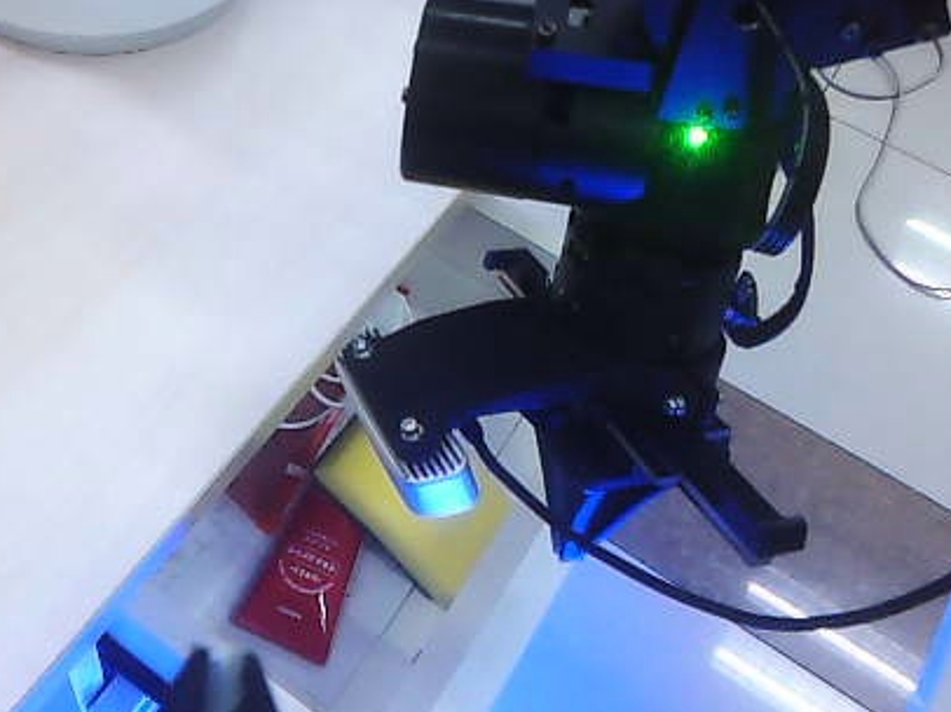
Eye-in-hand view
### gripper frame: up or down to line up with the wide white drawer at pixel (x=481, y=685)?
down

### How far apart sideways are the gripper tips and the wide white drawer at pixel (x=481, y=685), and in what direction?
7.1 cm right

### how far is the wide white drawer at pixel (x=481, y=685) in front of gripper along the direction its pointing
23.8 cm

